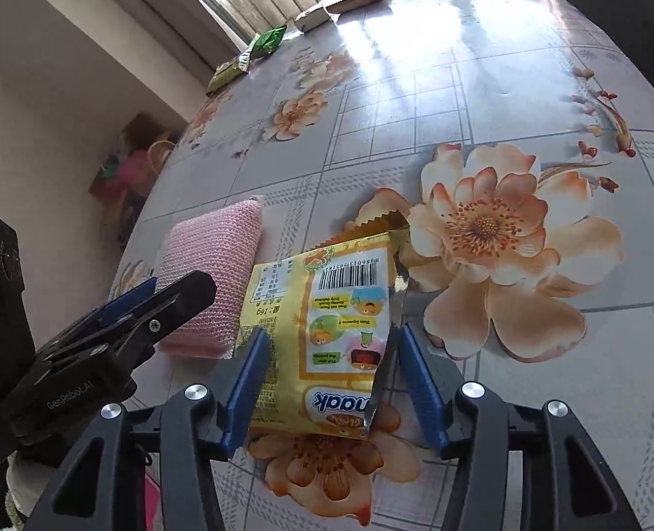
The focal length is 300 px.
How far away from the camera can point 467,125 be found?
0.15m

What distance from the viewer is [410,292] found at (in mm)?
134

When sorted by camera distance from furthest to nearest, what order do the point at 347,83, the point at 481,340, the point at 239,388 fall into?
the point at 347,83
the point at 481,340
the point at 239,388

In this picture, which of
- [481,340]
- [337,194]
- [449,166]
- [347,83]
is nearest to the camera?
[481,340]

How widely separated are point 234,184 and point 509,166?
0.723 ft

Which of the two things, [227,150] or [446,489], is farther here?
[227,150]

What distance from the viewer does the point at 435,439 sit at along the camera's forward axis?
0.221ft

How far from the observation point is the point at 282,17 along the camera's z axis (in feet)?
5.64

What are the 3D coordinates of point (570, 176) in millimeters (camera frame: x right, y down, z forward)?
(118, -43, 107)

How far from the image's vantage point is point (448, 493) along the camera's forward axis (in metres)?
0.09

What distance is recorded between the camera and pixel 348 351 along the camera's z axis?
0.11 metres

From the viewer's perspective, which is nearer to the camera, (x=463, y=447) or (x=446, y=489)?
(x=463, y=447)

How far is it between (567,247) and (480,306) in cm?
4.8

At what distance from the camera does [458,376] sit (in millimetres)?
83

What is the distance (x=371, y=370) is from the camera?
0.11 metres

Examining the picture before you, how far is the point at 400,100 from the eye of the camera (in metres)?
0.19

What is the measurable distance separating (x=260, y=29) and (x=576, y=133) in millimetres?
2591

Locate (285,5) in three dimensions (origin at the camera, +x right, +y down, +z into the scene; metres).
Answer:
(-0.321, -1.919, 1.611)

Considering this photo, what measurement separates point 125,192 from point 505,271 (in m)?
1.34

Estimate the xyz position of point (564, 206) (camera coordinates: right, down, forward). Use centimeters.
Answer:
(10.8, -2.6, 10.6)

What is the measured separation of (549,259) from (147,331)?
16.9cm

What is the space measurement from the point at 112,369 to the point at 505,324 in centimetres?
14.6

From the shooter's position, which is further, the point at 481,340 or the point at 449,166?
the point at 449,166
